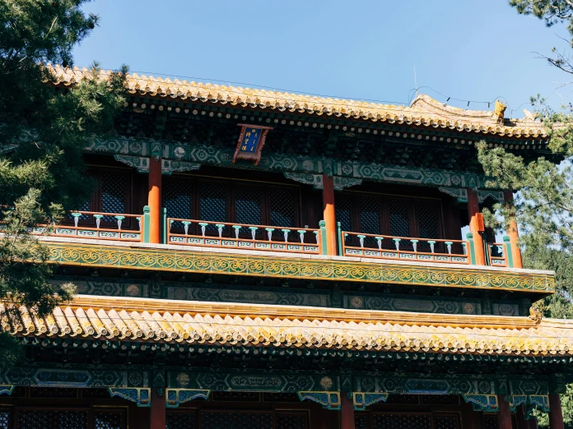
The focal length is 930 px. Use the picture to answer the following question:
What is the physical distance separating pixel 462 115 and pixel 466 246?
2.94m

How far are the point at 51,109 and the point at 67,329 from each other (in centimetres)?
346

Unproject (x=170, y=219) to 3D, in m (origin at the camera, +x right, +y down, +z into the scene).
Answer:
(-2.08, 0.10, 16.77)

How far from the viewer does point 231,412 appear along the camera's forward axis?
16426 millimetres

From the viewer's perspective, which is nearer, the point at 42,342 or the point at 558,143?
the point at 42,342

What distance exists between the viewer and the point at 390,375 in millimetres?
16527

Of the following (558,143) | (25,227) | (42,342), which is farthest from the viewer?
(558,143)

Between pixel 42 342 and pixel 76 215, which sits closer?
pixel 42 342

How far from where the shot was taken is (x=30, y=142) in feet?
39.3

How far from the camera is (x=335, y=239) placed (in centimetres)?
1778

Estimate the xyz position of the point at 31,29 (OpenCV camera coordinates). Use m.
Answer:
(-3.18, -2.31, 11.61)

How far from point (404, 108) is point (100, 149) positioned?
7301 millimetres

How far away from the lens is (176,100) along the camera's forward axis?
16.5 m

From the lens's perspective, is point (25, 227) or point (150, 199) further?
point (150, 199)

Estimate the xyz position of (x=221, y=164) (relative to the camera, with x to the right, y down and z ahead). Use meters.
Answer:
(-1.24, -0.94, 17.66)

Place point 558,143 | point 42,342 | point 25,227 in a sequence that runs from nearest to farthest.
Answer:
1. point 25,227
2. point 42,342
3. point 558,143

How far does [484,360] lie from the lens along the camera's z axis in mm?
16048

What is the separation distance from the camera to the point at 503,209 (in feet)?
59.7

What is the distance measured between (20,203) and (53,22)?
259 cm

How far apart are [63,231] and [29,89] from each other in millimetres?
4600

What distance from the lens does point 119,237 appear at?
1654 cm

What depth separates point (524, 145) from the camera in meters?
18.7

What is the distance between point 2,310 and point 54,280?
1987mm
